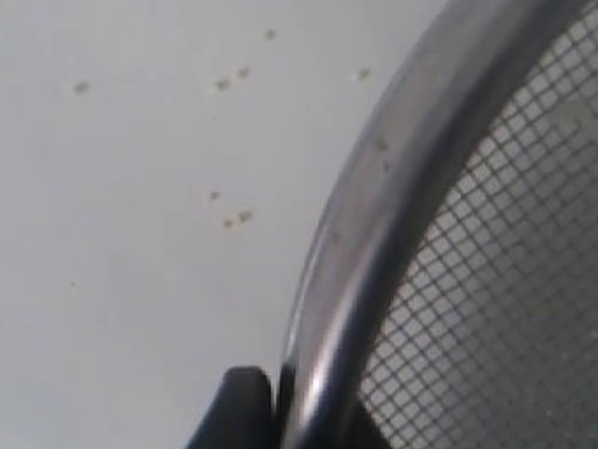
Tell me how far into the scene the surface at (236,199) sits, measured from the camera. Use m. Approximately 0.151 m.
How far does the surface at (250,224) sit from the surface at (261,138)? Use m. Approximately 0.015 m.
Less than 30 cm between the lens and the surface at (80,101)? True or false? True.
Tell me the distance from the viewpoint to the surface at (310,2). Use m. Approximately 0.151 m.
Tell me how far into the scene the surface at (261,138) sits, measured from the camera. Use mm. Approximately 151 mm.
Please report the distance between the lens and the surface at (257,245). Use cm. Approximately 15.1 cm.
